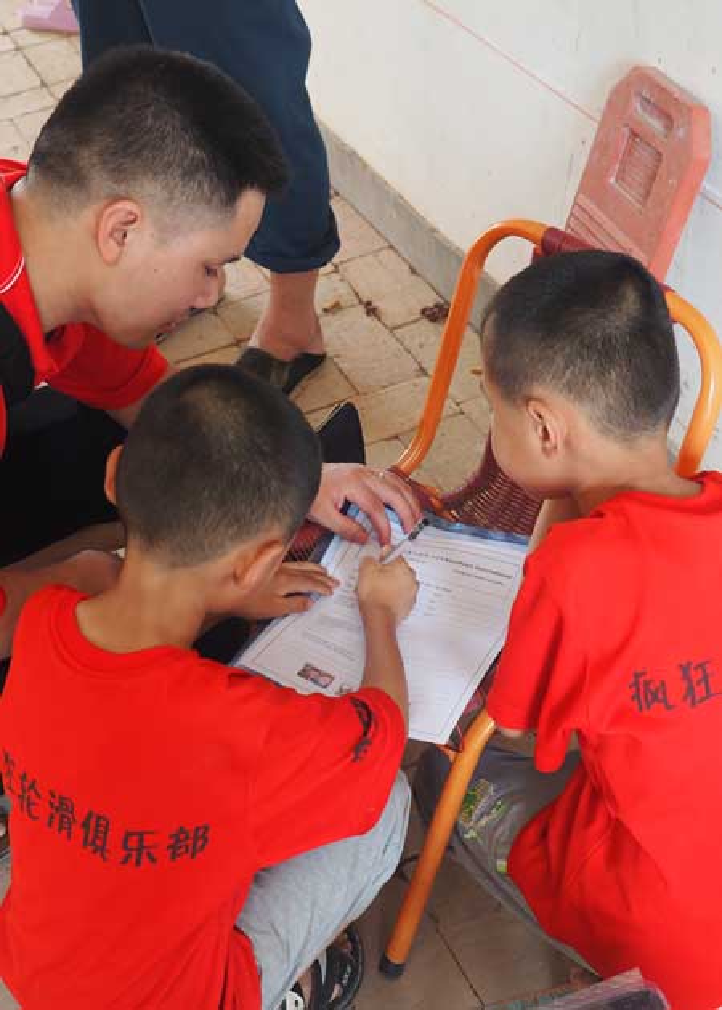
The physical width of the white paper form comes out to 19 centimetres.
